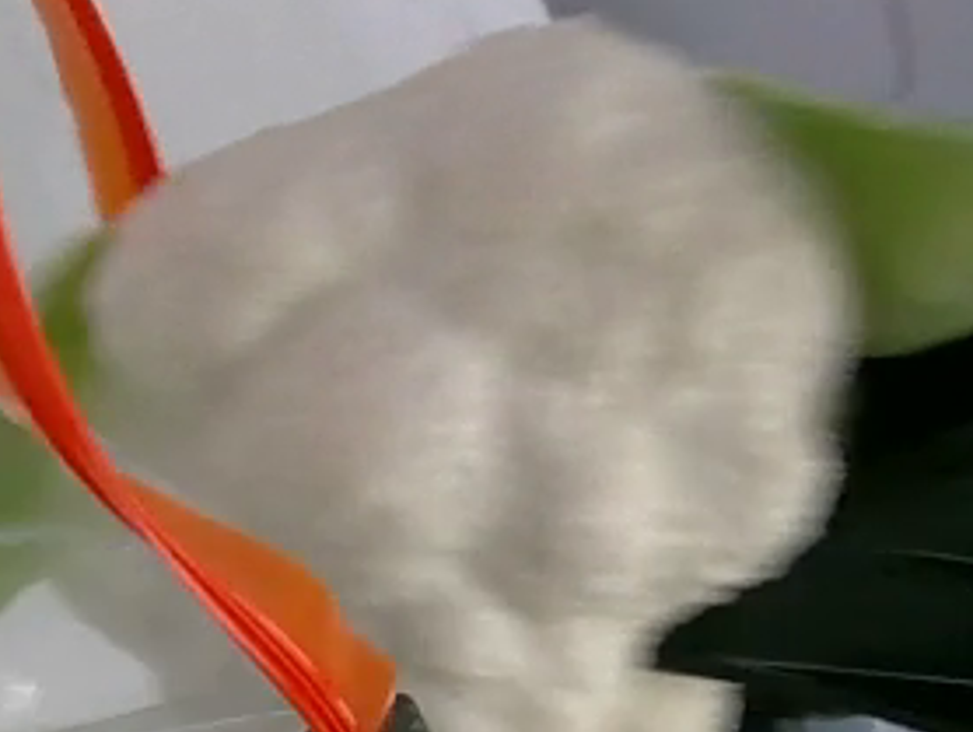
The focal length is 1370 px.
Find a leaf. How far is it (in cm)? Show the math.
Pixel: (971, 225)
Edge pixels: (900, 352), (949, 126)
Apparent size = sqrt((949 - 900)^2 + (352 - 126)^2) = 231 px
Physical size: about 2.7 cm
Distance = focal length * physical size / apparent size = 1370 * 2.7 / 231 = 16.0 cm
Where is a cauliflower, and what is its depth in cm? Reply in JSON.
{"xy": [495, 337], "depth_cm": 14.6}
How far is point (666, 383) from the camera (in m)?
0.150
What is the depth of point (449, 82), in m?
0.154
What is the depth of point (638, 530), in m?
0.153
